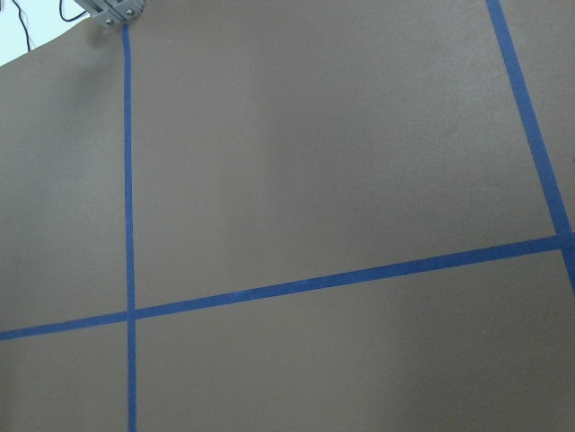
Along the camera's viewing axis, the point at (473,79) is 14 inches out.
Along the camera's viewing axis, the point at (506,83) is 13 inches out.
Along the camera's viewing axis, the point at (259,399) is 14 inches out.
Along the camera's viewing axis, the point at (420,216) is 13 inches out.
